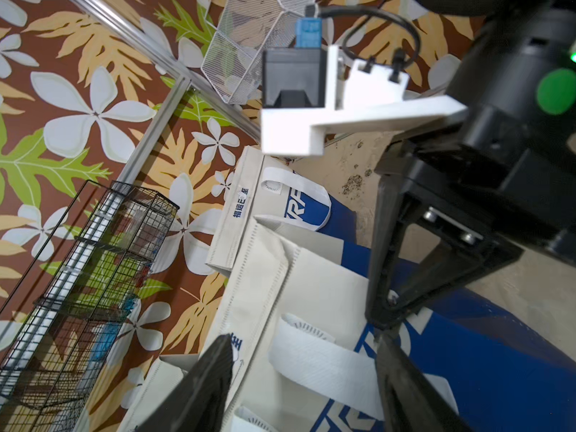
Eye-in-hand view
depth check: the spot at pixel <93, 79> vs the spot at pixel <556, 252>, which is farther -> spot at pixel <93, 79>
Where along the depth axis is the spot at pixel <57, 77>, counting from the camera? (Unit: mm) Digits only. -> 562
depth check: the spot at pixel <345, 327> vs the spot at pixel <95, 388>, which is farther -> spot at pixel <95, 388>
